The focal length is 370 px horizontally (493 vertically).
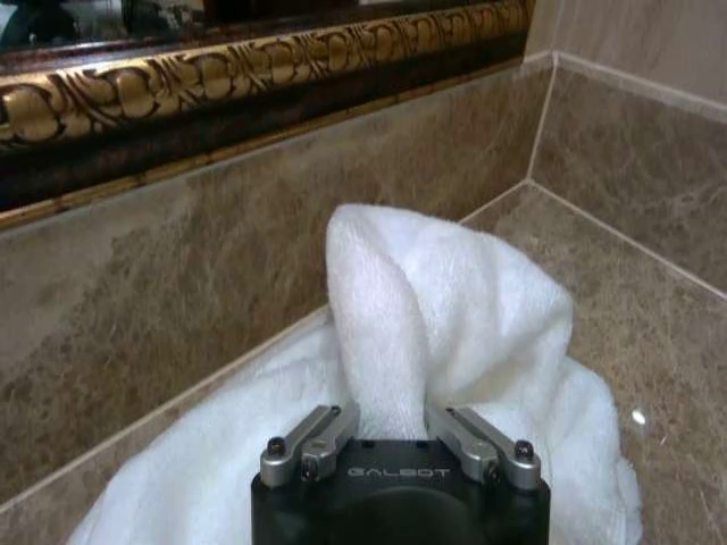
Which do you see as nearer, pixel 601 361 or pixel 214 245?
pixel 214 245

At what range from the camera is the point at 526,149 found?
42.4cm

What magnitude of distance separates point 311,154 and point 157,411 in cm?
16.6

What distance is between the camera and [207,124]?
18.8 centimetres

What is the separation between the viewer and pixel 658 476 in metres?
0.239

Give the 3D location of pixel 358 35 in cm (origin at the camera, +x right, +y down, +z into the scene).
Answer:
(-0.7, -10.8, 22.0)

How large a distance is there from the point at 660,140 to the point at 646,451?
0.230 m

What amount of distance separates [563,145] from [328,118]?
304mm

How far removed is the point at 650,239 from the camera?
37.6cm

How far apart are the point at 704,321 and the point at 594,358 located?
0.123 meters

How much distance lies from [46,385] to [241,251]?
0.401ft

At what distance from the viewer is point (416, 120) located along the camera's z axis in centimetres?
28.8

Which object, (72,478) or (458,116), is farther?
(458,116)

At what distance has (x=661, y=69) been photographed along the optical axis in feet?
1.130

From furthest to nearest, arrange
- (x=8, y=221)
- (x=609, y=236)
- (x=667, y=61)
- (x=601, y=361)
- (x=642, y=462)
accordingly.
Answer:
(x=609, y=236) > (x=667, y=61) > (x=601, y=361) > (x=642, y=462) > (x=8, y=221)

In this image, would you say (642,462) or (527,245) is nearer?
(642,462)

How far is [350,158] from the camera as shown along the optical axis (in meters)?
0.262

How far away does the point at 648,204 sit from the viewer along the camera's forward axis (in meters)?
0.370

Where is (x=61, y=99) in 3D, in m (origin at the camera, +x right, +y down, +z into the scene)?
(-0.127, -0.054, 0.150)

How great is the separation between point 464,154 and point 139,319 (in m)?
0.279

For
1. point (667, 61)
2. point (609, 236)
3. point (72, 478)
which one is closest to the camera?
point (72, 478)

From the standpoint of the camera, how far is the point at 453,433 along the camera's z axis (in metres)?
0.135

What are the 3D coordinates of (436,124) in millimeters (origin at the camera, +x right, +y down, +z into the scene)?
(55, -94, 303)
